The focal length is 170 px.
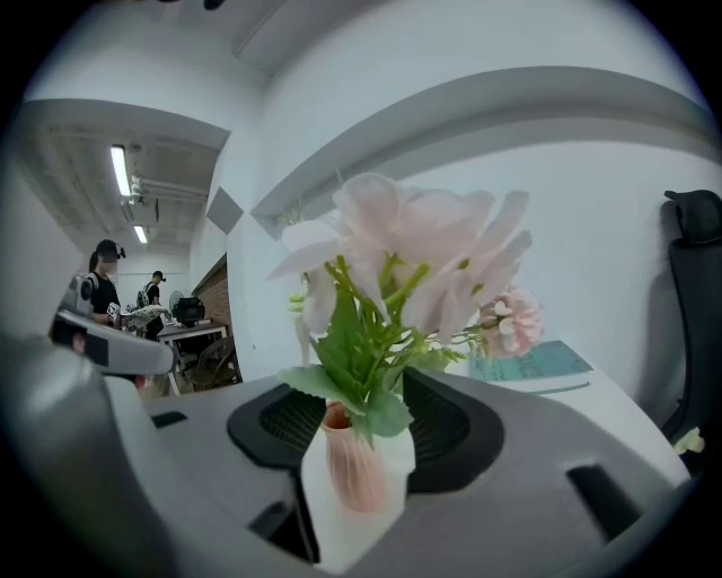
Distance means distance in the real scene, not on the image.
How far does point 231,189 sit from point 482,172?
1.140 m

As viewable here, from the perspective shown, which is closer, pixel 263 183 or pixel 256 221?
pixel 263 183

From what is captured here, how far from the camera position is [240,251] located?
0.812 meters

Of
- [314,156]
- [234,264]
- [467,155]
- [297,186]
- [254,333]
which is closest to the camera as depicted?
[467,155]

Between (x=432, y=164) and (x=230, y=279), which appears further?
(x=230, y=279)

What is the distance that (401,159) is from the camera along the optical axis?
497 mm

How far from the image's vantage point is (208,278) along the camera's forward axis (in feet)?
7.047

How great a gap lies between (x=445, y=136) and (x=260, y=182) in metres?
0.892

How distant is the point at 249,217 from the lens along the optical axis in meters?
0.818

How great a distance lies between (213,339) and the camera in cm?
208.3

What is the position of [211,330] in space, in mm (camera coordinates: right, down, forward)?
(-1712, 524, 1517)

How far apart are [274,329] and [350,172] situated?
861 millimetres

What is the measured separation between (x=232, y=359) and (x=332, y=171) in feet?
5.435

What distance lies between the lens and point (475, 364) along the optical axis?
321 mm

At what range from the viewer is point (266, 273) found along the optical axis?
34.25 inches

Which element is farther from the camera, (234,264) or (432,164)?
(234,264)

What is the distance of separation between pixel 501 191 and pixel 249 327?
113.8 centimetres

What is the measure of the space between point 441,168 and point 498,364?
21.35 inches

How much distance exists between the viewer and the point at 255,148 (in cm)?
82.5

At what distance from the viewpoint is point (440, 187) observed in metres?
0.437

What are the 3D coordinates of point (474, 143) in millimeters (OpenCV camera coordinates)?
(331, -416, 363)

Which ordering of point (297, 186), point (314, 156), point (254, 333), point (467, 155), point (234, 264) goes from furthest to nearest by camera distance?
1. point (234, 264)
2. point (254, 333)
3. point (297, 186)
4. point (314, 156)
5. point (467, 155)

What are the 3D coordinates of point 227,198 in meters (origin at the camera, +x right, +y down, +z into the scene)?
(-0.750, -0.477, 0.736)
